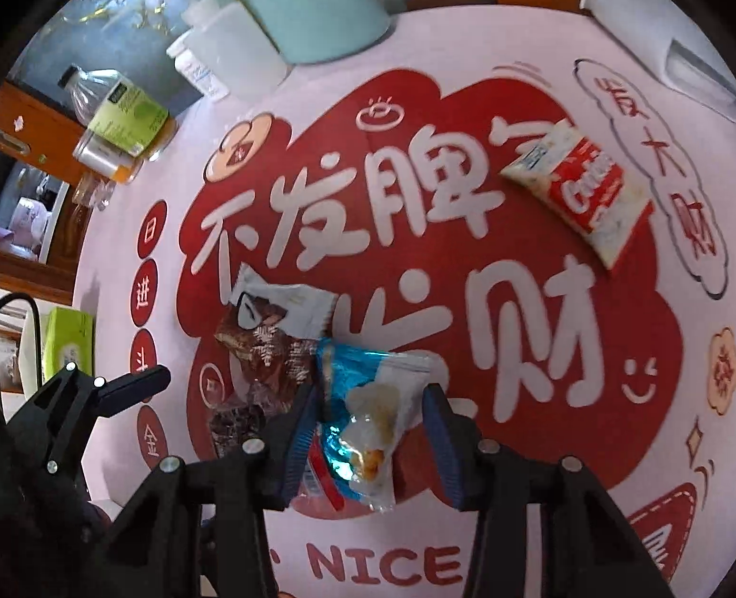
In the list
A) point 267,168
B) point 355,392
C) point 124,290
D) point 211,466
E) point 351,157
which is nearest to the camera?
point 211,466

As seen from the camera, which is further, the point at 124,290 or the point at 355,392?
the point at 124,290

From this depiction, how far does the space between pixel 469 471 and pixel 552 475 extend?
26 millimetres

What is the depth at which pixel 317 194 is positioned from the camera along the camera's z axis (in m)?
0.168

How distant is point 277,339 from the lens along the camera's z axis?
129 mm

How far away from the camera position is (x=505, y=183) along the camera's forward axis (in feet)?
0.446

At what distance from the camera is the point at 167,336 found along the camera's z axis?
0.608ft

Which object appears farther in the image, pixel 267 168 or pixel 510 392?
pixel 267 168

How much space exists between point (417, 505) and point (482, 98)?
24.6 centimetres

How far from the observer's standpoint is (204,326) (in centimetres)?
17.4

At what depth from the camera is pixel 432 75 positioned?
0.167 metres

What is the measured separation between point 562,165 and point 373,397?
5.69 inches

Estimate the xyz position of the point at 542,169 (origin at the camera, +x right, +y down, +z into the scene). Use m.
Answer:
(0.087, -0.066, 0.116)

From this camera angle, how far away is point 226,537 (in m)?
0.040

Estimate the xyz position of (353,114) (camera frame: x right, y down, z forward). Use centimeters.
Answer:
(-1.0, -13.1, 17.6)

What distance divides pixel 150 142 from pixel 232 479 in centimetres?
37.9

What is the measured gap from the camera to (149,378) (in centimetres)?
12.9

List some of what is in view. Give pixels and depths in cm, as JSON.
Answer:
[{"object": "red-and-white packet", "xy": [582, 191], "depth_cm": 10.8}, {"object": "blue-and-white packet", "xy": [369, 415], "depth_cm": 10.3}]
